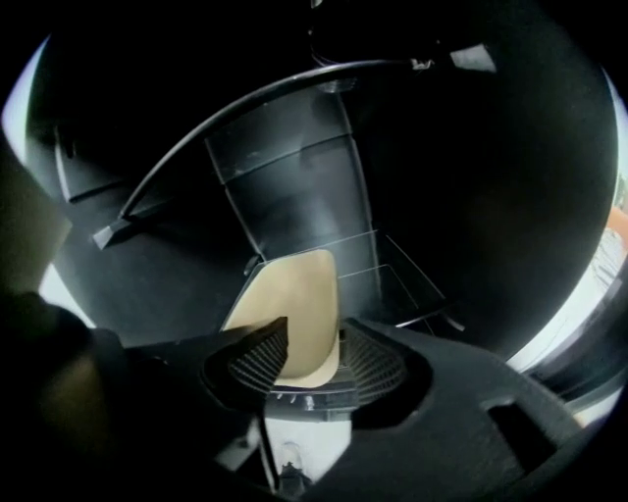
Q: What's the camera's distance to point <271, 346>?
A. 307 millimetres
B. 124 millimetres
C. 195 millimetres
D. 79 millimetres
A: D.
